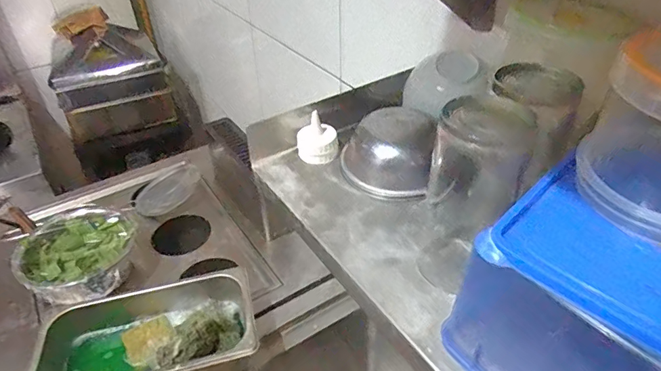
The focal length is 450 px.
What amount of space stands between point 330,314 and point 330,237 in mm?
458

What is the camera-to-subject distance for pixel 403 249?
15.27 inches

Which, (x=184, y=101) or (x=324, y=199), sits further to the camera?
(x=184, y=101)

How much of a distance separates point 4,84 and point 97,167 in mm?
391

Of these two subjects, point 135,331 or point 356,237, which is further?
point 135,331

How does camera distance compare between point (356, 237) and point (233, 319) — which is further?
point (233, 319)

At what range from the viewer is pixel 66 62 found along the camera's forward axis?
4.994ft

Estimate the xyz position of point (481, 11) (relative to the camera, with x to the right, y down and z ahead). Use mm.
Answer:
(177, -204, 525)

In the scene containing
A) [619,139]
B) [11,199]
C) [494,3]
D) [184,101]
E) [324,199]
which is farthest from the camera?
[184,101]

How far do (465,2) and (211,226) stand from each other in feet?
2.33

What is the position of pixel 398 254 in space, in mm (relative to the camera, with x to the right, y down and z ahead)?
(58, 59, 384)

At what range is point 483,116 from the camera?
0.966ft

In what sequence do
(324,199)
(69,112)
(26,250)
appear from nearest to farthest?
1. (324,199)
2. (26,250)
3. (69,112)

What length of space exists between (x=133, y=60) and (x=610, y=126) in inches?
56.07

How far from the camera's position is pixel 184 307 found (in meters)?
0.77

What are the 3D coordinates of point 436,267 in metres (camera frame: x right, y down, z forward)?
(0.088, 0.068, 0.372)

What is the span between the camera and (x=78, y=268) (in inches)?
32.54

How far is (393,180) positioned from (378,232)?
66 mm

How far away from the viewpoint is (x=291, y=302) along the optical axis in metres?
0.83

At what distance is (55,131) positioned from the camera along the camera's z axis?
1.50 metres

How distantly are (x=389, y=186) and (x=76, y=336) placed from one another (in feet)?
1.94

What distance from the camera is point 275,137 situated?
0.49m

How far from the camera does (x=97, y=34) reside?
5.063 feet
